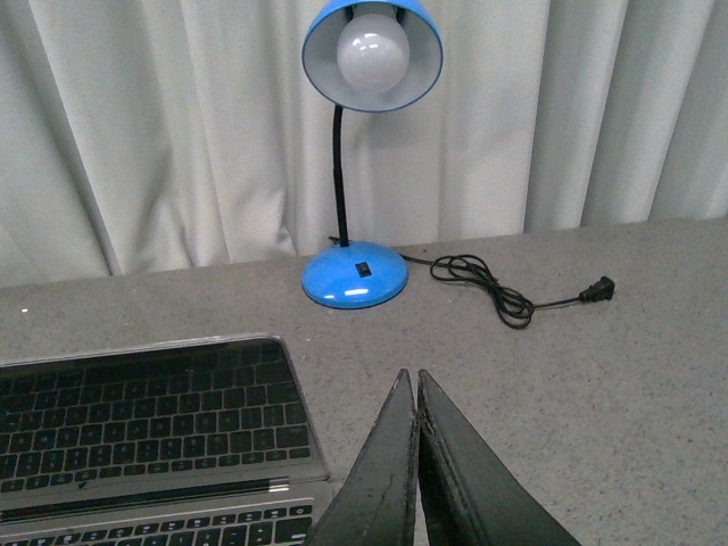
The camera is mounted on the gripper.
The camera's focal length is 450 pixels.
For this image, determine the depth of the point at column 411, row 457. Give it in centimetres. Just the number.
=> 7.3
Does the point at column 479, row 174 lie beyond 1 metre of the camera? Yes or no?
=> no
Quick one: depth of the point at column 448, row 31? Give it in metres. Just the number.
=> 0.543
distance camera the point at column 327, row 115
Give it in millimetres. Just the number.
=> 568
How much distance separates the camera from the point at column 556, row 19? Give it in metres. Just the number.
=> 0.559
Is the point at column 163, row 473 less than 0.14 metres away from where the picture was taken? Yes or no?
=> no
